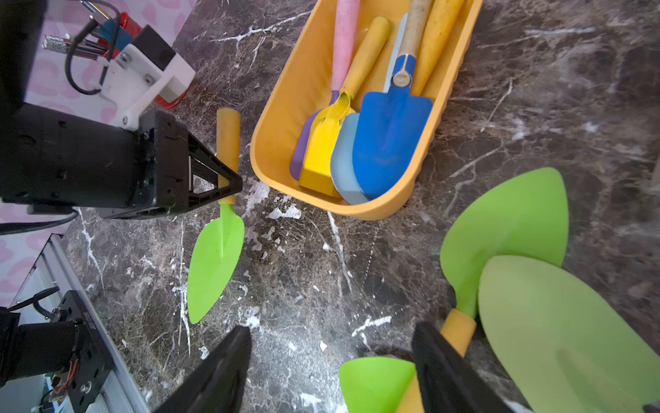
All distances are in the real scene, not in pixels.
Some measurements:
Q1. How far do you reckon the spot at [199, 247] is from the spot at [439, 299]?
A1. ~238 mm

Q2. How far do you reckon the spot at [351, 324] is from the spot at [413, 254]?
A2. ~79 mm

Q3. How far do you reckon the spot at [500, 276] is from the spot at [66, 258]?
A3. ~725 mm

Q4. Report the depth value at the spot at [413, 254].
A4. Around 201 mm.

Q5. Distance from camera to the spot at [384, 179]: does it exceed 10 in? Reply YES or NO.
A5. NO

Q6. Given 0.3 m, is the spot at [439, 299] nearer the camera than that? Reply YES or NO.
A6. YES

